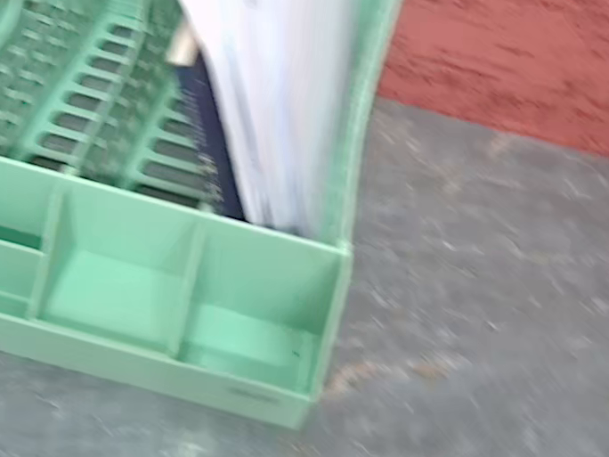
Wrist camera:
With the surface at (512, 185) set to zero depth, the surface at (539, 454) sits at -14.0 cm.
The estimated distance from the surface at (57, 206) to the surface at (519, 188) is 38.7 cm.
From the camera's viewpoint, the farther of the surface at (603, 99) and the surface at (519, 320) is the surface at (603, 99).
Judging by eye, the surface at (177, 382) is 34.9 cm from the camera.
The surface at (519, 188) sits 53.5 cm from the camera.
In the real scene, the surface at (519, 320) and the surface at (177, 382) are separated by 25.4 cm, point to point.
